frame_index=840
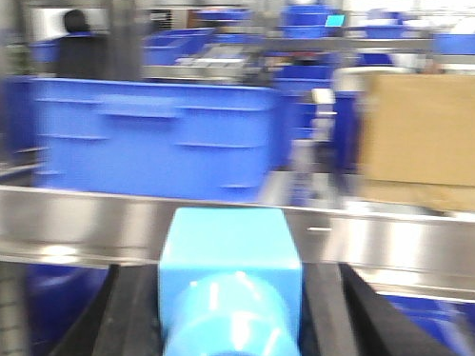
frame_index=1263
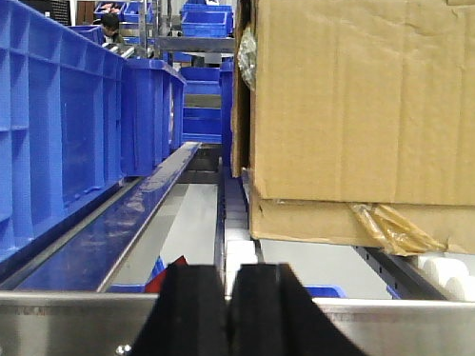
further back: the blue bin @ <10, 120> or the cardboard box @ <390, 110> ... the cardboard box
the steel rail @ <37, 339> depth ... 19.3 centimetres
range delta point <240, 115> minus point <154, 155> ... -32.1 centimetres
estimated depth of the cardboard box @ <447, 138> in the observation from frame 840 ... 62.4 centimetres
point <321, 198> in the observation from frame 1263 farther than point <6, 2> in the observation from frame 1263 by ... 8.8 centimetres
